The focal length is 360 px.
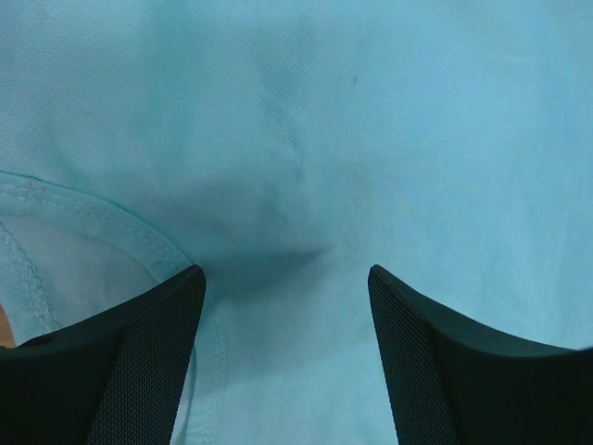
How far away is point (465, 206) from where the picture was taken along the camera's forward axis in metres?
0.186

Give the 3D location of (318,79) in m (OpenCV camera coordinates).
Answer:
(0.008, -0.060, 0.146)

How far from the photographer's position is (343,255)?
17.1 centimetres

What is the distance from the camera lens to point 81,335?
3.07 inches

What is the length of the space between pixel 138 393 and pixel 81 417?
23 millimetres

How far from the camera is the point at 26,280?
132mm

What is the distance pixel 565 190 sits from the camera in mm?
205

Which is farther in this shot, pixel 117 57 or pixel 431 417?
pixel 117 57

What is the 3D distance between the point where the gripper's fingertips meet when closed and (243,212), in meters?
0.030

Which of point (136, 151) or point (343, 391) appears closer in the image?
point (136, 151)

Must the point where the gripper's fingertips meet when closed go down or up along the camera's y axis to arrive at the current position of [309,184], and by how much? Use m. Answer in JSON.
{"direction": "up", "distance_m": 0.037}

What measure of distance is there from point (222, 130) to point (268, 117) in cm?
1.9

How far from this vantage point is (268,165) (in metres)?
0.149

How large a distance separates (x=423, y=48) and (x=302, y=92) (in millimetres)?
59

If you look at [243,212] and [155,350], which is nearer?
[155,350]

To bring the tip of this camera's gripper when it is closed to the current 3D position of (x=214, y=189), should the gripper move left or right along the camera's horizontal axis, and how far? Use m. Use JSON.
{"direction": "left", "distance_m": 0.027}

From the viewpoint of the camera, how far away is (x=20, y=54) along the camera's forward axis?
0.115 m

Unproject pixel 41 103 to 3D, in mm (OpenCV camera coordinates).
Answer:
(-86, -41, 120)

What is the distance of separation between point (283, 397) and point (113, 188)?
0.127m

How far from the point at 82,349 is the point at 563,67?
0.766 feet

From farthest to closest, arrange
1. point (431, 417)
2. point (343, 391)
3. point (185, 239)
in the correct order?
point (343, 391)
point (185, 239)
point (431, 417)

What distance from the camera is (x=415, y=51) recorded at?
155 mm

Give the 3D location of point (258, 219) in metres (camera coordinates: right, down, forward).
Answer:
(-0.017, -0.003, 0.154)

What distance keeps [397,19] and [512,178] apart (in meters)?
0.104

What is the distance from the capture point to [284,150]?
0.149 meters

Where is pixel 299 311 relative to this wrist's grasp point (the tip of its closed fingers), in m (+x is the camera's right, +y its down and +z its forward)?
(0.007, 0.021, 0.023)

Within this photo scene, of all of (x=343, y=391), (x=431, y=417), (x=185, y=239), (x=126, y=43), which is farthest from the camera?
(x=343, y=391)
